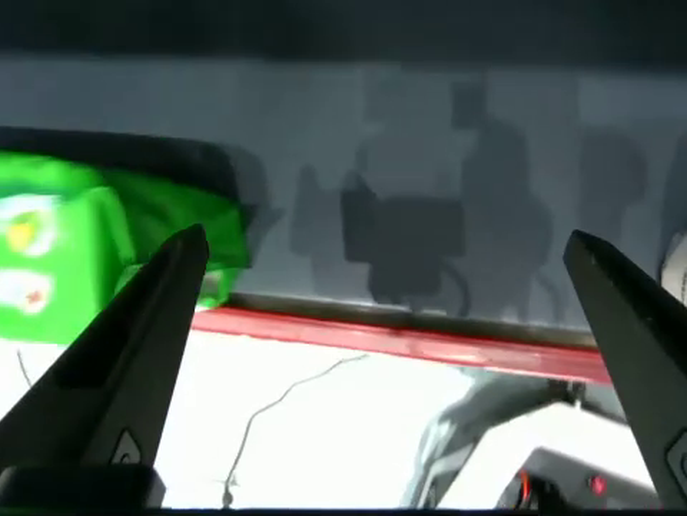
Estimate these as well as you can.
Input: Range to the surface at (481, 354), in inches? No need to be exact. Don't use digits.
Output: Nine inches
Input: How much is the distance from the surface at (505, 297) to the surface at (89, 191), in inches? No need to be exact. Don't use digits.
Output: Seven inches
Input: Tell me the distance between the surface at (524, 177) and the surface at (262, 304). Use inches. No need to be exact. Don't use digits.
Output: Six inches
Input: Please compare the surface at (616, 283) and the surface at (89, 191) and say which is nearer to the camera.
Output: The surface at (616, 283)
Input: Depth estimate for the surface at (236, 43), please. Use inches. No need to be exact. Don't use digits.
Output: Ten inches
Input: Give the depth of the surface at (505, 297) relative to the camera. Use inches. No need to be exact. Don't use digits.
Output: Nine inches
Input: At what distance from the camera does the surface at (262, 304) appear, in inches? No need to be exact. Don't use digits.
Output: Ten inches
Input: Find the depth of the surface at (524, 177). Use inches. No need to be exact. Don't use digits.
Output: Nine inches
